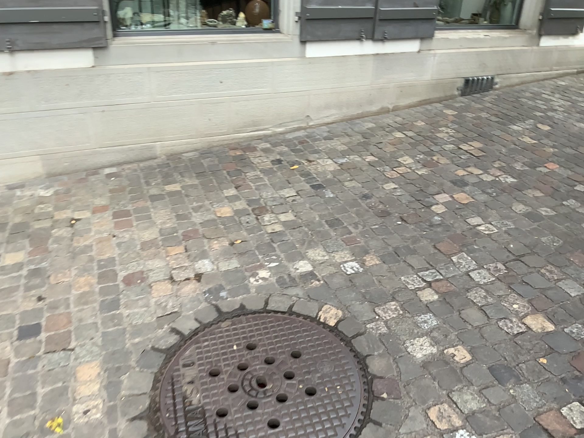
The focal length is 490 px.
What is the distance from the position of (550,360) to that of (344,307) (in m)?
0.77

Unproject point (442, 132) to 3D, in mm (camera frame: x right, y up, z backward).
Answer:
(1192, 667, -3730)

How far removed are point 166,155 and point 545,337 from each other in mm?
2569

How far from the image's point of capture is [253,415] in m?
1.57

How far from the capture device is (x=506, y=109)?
4227 millimetres

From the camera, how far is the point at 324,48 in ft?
11.8

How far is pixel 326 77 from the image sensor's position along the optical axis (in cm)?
377

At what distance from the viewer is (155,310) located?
2012mm

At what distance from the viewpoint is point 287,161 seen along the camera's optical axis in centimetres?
331

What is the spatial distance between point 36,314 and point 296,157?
1.94 meters

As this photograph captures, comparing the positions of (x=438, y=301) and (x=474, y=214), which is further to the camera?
(x=474, y=214)

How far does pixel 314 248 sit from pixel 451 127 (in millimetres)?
2009

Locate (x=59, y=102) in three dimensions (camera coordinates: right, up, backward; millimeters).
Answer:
(-1406, 720, -3002)

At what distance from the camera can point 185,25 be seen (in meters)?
3.35

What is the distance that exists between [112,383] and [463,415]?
3.87ft

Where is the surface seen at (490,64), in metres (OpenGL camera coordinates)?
(1.87, 1.43, -4.47)

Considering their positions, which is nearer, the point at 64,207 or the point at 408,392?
the point at 408,392

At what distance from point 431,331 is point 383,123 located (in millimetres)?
2375

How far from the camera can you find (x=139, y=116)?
10.7 ft

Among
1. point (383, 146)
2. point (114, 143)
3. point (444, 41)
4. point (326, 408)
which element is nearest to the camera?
point (326, 408)

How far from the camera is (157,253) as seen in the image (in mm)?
2383

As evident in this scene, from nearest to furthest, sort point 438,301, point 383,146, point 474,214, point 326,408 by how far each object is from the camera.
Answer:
1. point 326,408
2. point 438,301
3. point 474,214
4. point 383,146

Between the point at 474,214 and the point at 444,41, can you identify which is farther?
the point at 444,41
